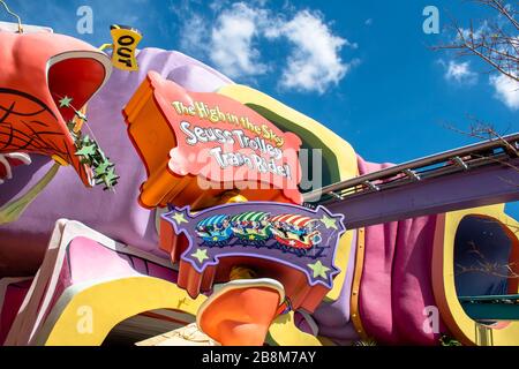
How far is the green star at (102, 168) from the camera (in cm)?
858.6
